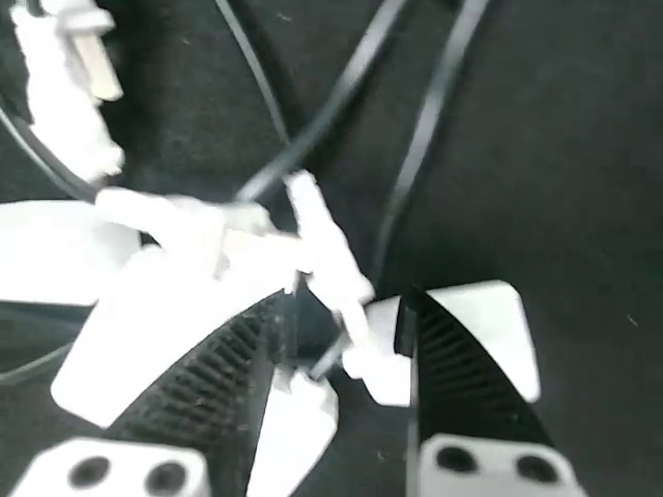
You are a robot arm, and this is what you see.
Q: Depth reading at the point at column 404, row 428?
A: Maybe 18.4 centimeters.
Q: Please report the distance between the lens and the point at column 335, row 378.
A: Its depth is about 17.3 centimeters.
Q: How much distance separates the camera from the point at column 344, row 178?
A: The camera is 14.1 centimeters from the point at column 344, row 178.
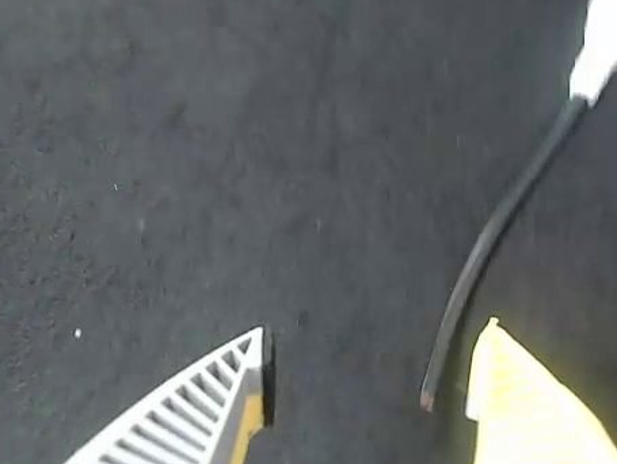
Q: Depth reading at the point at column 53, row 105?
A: Maybe 24.7 centimeters.
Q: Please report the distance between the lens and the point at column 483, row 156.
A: Its depth is about 21.8 centimeters.
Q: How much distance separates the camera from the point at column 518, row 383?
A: The camera is 11.0 centimeters from the point at column 518, row 383.
